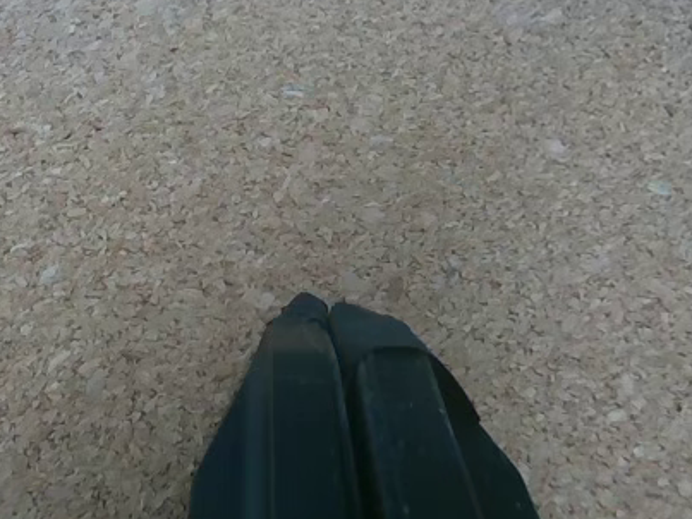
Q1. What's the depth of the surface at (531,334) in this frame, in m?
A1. about 0.109 m

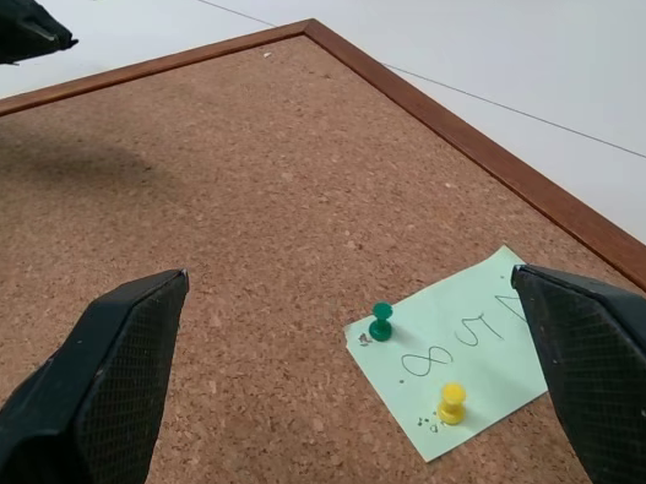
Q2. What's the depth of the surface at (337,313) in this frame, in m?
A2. about 0.171 m

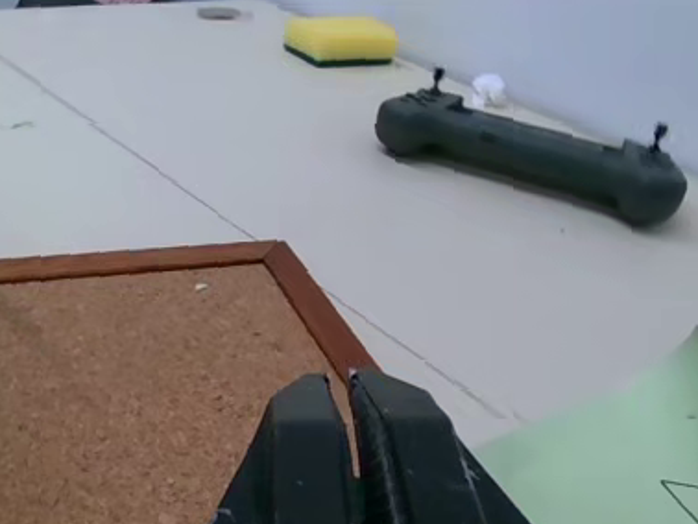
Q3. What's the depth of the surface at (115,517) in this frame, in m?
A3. about 0.201 m

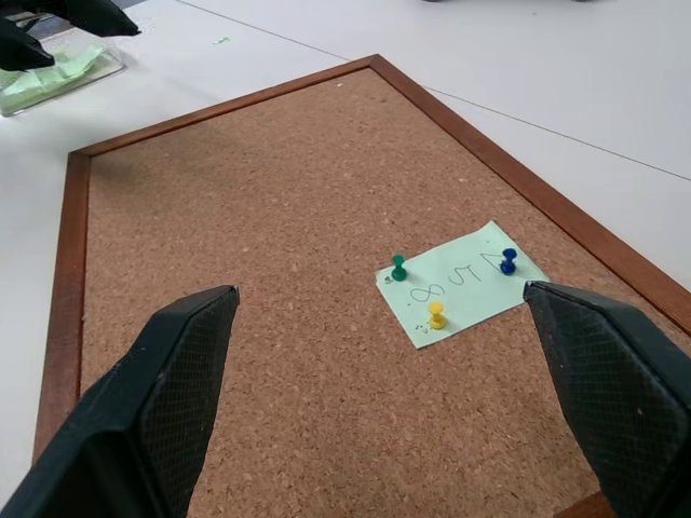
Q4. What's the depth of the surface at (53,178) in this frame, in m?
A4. about 0.353 m

